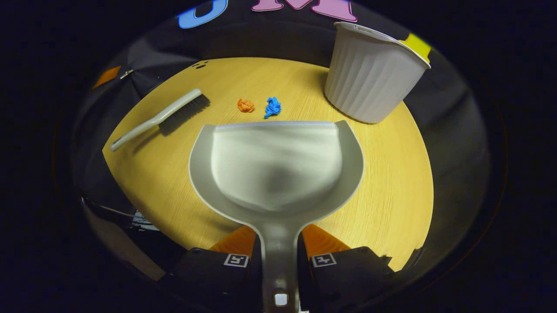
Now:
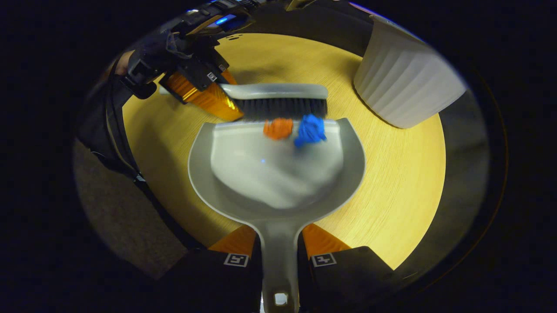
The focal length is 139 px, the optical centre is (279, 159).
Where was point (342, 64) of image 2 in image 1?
[310, 78]
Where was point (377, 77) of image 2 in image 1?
[348, 85]
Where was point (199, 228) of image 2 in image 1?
hidden
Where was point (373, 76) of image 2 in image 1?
[344, 85]
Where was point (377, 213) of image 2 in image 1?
[382, 197]
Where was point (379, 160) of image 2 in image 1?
[367, 154]
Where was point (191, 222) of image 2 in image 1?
hidden
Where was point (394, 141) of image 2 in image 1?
[373, 136]
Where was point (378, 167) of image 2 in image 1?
[368, 160]
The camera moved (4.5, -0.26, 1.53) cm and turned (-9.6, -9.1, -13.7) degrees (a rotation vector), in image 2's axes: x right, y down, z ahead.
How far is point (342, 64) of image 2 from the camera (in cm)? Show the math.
Same point in image 1: (310, 78)
Lens distortion: too large to triangulate
Depth ≈ 26.9 cm
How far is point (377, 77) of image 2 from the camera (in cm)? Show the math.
Same point in image 1: (348, 85)
Lens distortion: too large to triangulate
Depth ≈ 14.8 cm
